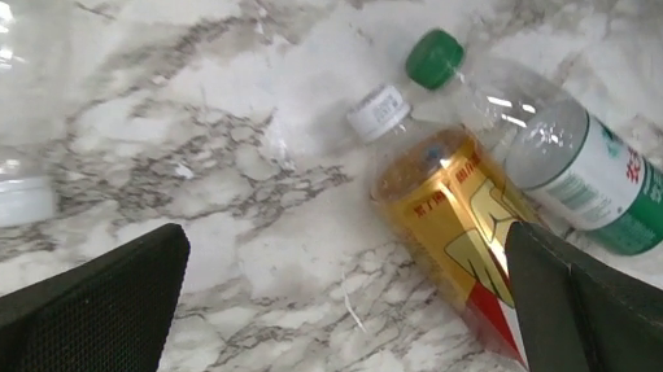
The horizontal offset in the image from the tool tip to the green cap is 4.1 cm to the right.
Right now, the label @ (613, 196) is 23.4 cm from the gripper tips.
To be level with the green cap, the gripper must still advance 15.4 cm.
Only counting the approach direction, the bottle @ (575, 167) is forward of the fingertip plane by 12.1 cm.
